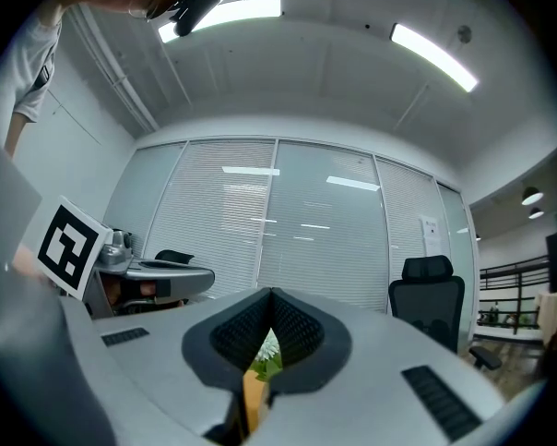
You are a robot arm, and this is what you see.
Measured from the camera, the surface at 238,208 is 1.14 m away.
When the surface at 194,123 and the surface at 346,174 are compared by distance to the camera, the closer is the surface at 346,174.
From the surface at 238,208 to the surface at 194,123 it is 1.57 m.
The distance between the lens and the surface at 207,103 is 1.65 m.
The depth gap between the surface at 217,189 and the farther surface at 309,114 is 0.34 m.
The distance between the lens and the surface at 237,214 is 1.13 m.
